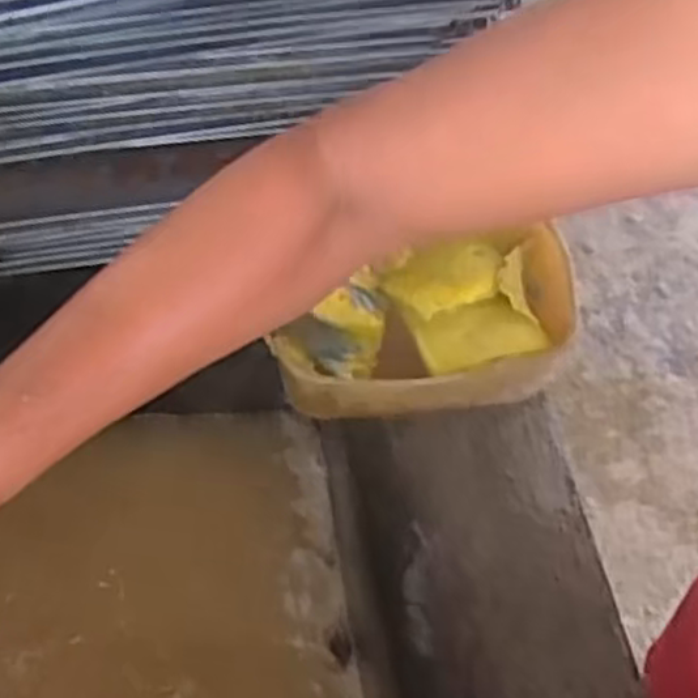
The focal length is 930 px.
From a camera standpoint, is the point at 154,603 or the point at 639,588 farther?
the point at 639,588

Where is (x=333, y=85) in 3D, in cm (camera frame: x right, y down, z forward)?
(-1.3, -20.4, 70.9)

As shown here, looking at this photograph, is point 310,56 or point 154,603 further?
point 154,603

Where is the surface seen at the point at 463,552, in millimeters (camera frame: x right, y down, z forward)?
(66, 123, 610)

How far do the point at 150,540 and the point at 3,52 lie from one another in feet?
1.37

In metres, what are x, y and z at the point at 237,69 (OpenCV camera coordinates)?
(-0.085, -0.210, 0.681)

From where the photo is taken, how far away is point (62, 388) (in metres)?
0.35

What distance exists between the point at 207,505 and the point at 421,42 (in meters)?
0.42

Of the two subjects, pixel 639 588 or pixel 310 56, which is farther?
pixel 639 588

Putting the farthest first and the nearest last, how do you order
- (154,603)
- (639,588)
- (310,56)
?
(639,588), (154,603), (310,56)

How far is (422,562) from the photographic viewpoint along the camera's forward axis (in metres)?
0.60

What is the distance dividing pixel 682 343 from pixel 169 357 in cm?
135.0

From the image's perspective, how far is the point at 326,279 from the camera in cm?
39.4

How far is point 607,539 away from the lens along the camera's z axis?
1.42 meters

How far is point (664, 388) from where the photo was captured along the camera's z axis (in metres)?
1.56

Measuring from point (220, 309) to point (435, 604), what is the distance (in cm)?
28.9

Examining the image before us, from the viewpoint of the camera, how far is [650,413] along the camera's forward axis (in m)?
1.53

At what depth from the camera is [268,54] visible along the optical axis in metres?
0.68

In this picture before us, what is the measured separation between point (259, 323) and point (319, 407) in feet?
0.83

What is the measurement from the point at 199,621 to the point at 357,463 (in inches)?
8.85

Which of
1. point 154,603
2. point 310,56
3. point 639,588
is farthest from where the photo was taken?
point 639,588

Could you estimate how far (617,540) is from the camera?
142.2 centimetres

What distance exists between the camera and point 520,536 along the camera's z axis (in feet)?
2.06
